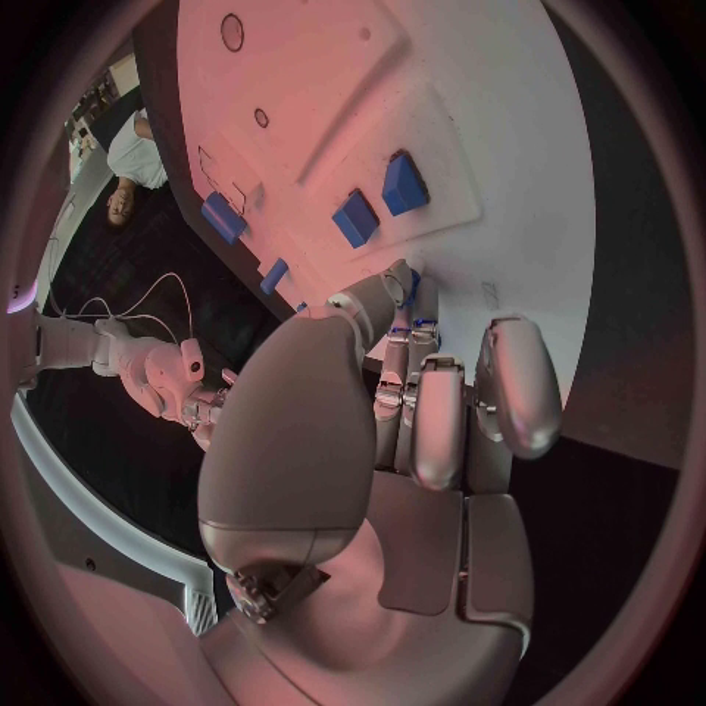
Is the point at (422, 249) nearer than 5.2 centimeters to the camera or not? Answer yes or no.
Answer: No.
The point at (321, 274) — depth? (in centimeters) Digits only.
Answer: 21.2
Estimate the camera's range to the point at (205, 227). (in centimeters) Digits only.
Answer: 42.0
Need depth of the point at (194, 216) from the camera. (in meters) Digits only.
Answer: 0.392
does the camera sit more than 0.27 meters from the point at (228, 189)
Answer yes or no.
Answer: No.
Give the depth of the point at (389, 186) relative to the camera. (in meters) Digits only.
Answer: 0.072
